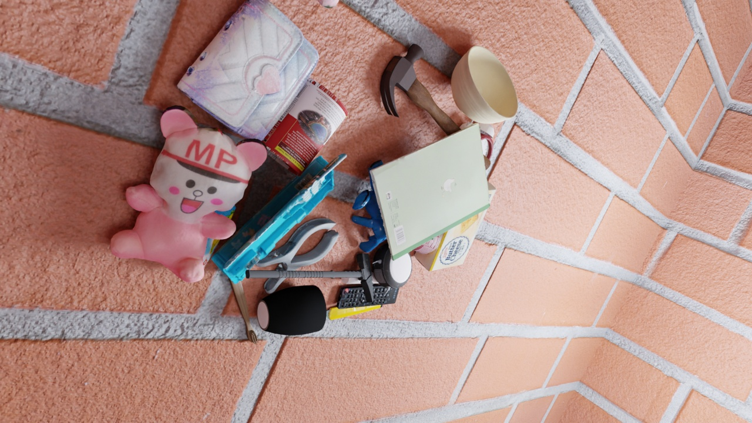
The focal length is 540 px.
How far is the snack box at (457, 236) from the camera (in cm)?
114.6
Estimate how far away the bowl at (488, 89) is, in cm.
101.6
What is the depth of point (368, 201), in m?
0.953
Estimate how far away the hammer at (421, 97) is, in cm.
99.9
